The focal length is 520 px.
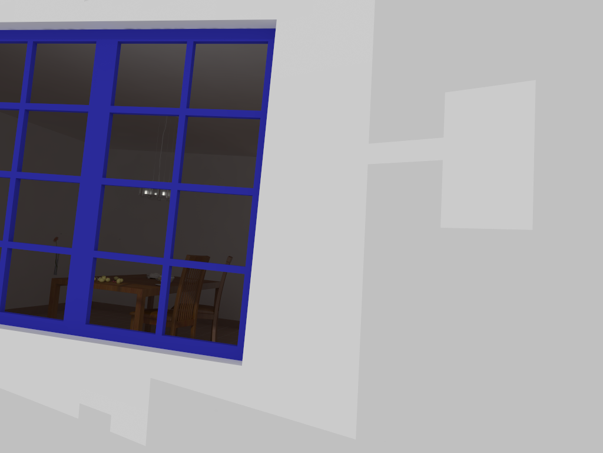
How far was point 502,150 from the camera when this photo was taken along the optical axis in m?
1.94

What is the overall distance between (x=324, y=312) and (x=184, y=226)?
6.11 meters

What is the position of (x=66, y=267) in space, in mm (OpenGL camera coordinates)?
(-3443, -601, -7662)

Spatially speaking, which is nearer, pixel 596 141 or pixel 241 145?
pixel 596 141

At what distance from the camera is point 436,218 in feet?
6.48

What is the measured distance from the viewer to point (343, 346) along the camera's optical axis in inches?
79.6

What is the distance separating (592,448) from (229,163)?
6.53 m

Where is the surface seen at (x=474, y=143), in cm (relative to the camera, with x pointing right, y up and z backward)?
(65, 31, -196)

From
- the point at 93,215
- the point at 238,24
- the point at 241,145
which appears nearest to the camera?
the point at 238,24

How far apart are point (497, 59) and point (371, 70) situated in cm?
47

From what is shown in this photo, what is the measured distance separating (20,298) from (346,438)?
6178mm

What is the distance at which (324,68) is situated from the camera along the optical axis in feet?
6.93

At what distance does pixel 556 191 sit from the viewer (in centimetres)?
188

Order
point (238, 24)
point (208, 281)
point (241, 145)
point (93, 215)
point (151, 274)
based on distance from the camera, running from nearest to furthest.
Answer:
point (238, 24), point (93, 215), point (151, 274), point (208, 281), point (241, 145)

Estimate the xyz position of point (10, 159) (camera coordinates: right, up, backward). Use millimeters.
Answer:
(-3606, 829, -6479)

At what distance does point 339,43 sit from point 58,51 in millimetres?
2727

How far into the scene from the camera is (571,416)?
71.8 inches

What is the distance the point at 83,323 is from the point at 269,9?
5.28ft

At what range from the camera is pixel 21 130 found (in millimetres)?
2526

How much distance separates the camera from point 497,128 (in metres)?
1.94

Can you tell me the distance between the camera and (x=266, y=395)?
2078mm

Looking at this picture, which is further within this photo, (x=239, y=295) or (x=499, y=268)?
(x=239, y=295)

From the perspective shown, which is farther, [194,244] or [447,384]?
[194,244]
